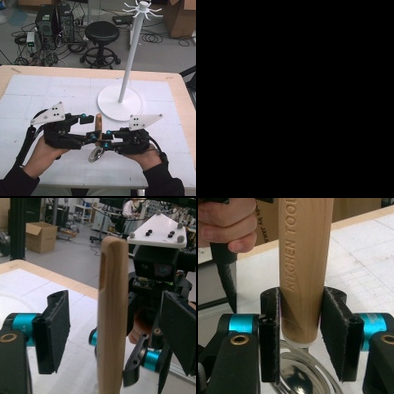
The wooden handle seen at (302, 254) lies at roughly 0.087 meters from the camera.
Pixel (390, 388) and the wooden handle seen at (302, 254) sit about 0.056 meters from each other.
A string stretched from pixel (230, 203) to pixel (351, 354) would measure 0.170 meters.
The depth at pixel (312, 251) is 0.087 meters.
